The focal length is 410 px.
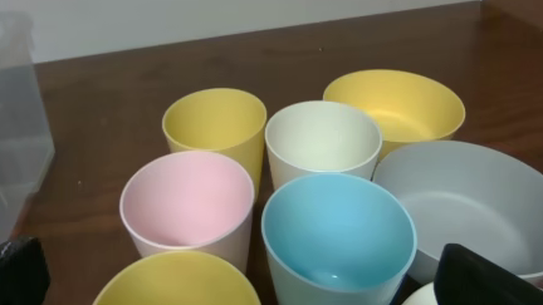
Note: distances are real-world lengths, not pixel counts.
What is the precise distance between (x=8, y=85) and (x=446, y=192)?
355mm

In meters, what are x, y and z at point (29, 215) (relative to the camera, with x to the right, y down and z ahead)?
(-0.204, 0.053, 0.330)

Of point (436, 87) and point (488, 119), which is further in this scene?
point (488, 119)

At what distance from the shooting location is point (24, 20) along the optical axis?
1.062 ft

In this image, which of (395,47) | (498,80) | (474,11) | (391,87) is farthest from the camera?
(474,11)

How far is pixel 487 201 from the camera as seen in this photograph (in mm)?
326

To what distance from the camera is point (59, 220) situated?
12.86 inches

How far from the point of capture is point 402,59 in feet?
1.76

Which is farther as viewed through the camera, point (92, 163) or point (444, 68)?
point (444, 68)

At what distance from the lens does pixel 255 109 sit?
1.006 ft

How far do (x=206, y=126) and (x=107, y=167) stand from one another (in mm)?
119

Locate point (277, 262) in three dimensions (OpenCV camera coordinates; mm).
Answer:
(2, 52, 197)

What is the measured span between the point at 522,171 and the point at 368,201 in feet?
0.45

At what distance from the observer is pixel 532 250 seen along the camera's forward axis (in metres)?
0.29

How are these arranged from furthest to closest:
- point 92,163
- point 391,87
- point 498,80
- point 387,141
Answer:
point 498,80, point 391,87, point 92,163, point 387,141

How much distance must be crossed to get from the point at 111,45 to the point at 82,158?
0.812 ft

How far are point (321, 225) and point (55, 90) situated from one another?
0.40 m

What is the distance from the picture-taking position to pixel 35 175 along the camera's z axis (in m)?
0.35

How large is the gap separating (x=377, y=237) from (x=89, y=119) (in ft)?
1.11

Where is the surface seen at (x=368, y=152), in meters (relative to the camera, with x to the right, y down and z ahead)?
(0.066, -0.001, 0.286)

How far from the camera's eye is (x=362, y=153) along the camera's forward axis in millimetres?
296

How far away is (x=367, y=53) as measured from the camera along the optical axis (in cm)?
55.2

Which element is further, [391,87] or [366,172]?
[391,87]
